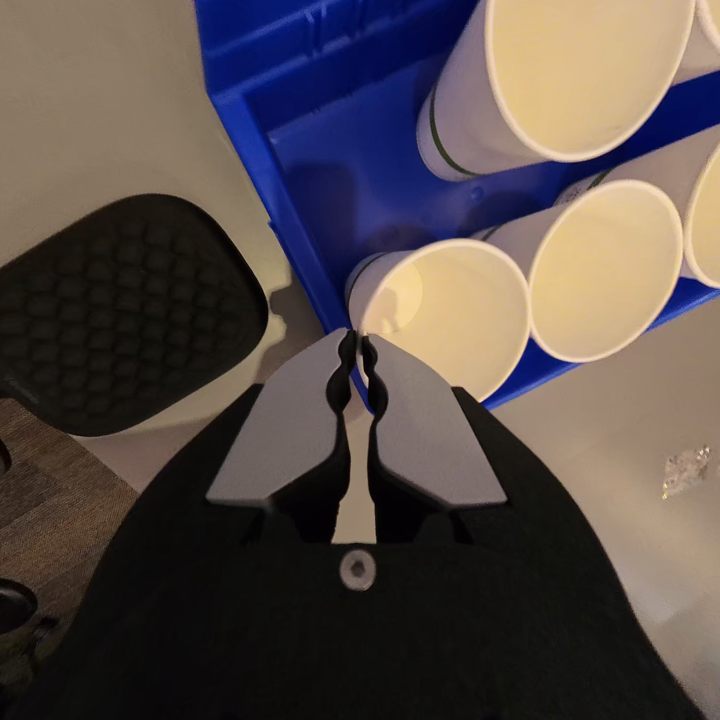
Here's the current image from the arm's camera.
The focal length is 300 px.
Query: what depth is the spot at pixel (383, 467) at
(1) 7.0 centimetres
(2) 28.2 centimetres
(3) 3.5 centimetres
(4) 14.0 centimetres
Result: 1
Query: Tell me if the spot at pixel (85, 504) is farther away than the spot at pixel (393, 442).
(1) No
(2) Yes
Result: 2
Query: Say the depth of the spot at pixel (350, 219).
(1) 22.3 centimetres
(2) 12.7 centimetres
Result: 1
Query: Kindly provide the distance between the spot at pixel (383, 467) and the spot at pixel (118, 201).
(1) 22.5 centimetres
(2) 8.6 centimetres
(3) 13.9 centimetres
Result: 1
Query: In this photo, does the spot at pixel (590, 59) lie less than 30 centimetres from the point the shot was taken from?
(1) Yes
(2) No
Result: 1
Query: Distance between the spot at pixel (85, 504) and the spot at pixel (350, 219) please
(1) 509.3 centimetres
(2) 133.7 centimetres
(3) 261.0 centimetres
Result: 2
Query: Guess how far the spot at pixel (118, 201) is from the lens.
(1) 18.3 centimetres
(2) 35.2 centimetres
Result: 1
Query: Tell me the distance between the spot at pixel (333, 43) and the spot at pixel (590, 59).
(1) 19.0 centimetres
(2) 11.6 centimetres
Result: 2
